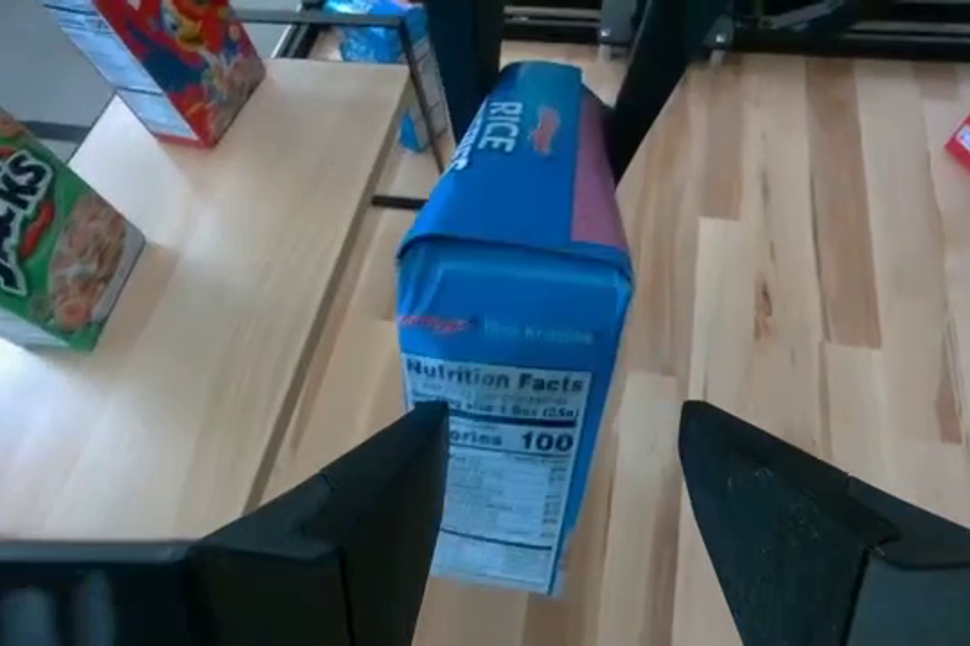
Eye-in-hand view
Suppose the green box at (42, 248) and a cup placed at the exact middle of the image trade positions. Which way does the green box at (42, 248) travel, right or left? right
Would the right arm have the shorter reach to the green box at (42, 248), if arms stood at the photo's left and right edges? no
